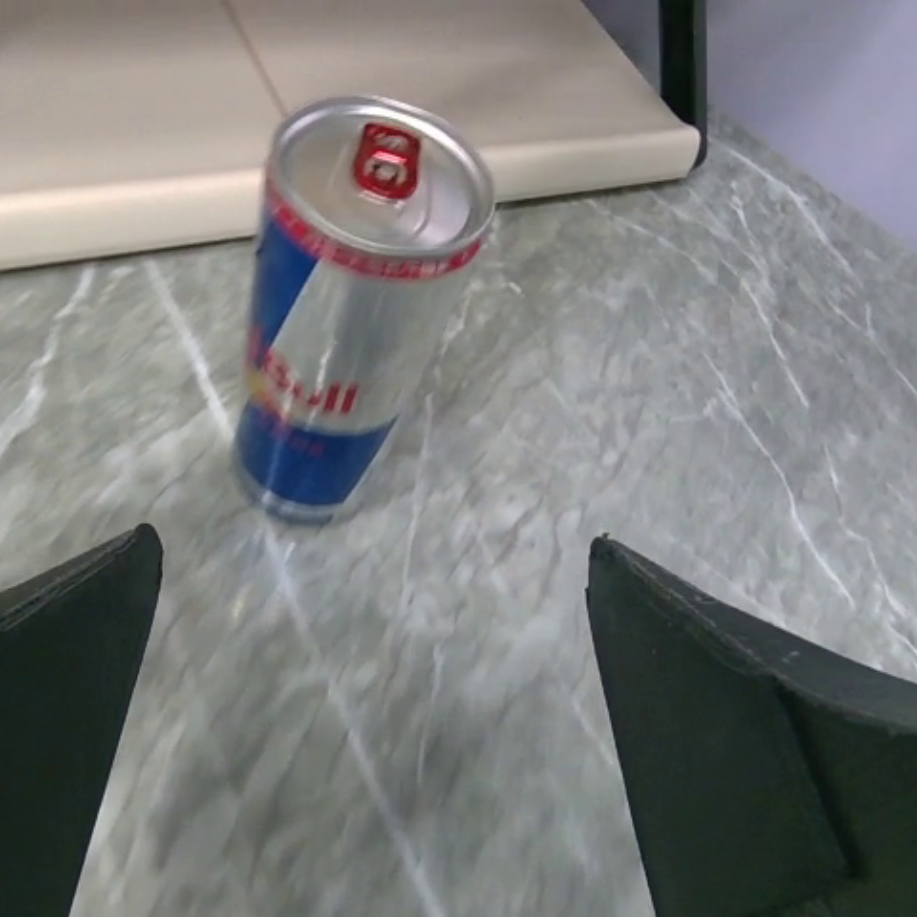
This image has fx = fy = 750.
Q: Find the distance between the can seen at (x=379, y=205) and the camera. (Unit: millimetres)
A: 163 mm.
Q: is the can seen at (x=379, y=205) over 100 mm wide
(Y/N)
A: N.
